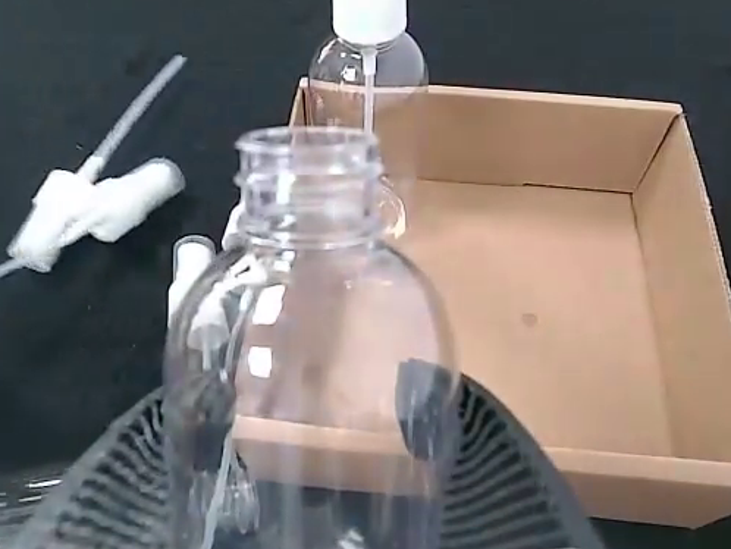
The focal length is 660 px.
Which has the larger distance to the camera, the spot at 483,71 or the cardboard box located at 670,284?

the spot at 483,71

